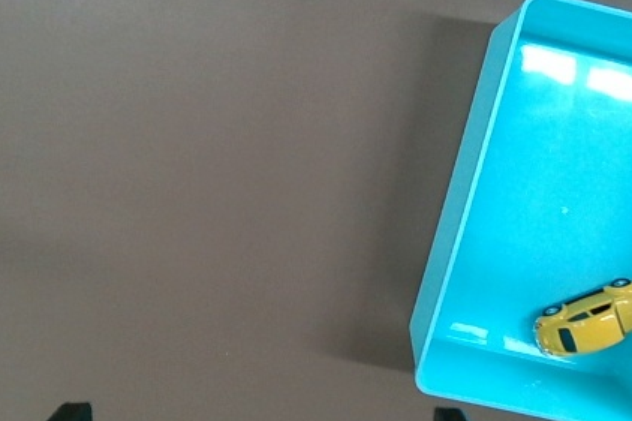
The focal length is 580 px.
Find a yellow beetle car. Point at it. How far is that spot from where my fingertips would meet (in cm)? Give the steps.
Where the fingertips would meet: pixel (267, 420), depth ≈ 16.4 cm
Yellow beetle car: pixel (587, 325), depth ≈ 53.4 cm
Forward = object depth - fingertip depth = 53.4 - 16.4 = 37.0 cm
Right of the fingertips ≈ 27.2 cm
Down from the fingertips ≈ 4.8 cm
Total distance = sqrt(forward^2 + right^2 + down^2) = sqrt(37.0^2 + 27.2^2 + 4.8^2) = 46.2 cm
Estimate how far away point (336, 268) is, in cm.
55.8
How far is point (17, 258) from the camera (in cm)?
56.2
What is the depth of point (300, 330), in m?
0.570
